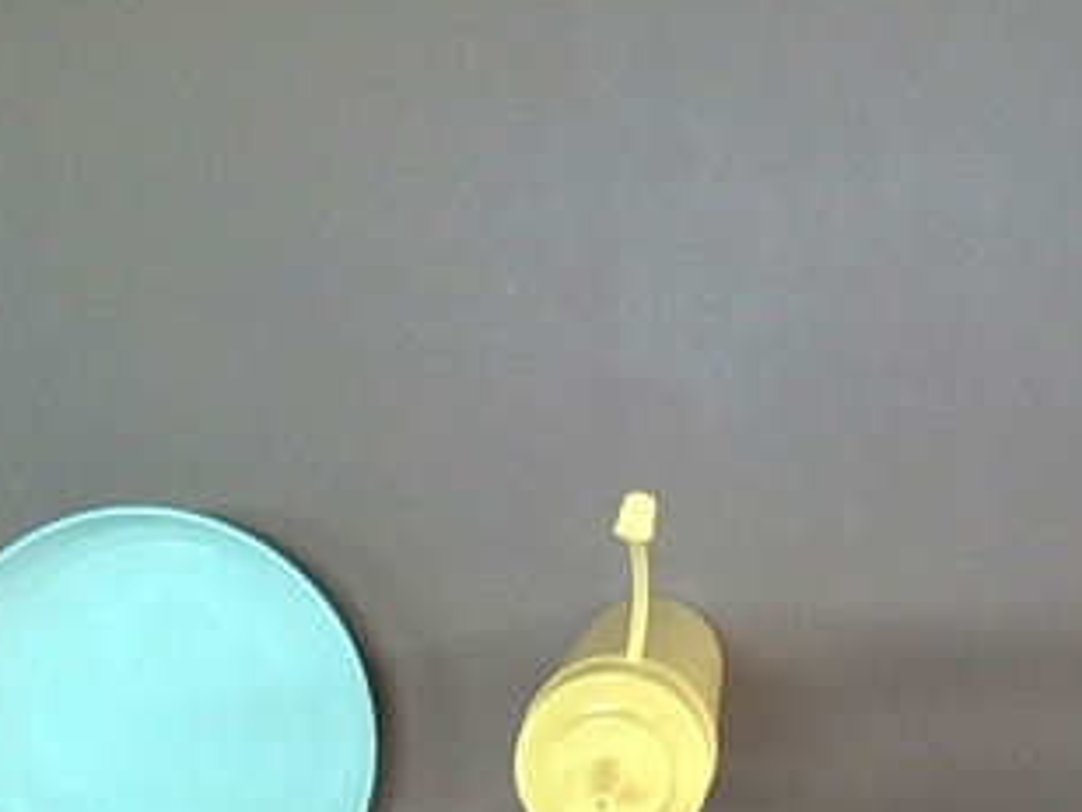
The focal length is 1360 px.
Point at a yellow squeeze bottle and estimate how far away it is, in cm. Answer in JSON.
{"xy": [618, 736], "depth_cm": 41.5}
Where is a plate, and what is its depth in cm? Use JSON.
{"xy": [145, 719], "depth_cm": 58.8}
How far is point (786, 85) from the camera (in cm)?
56.9
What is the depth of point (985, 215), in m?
0.569
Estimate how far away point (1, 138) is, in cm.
58.3
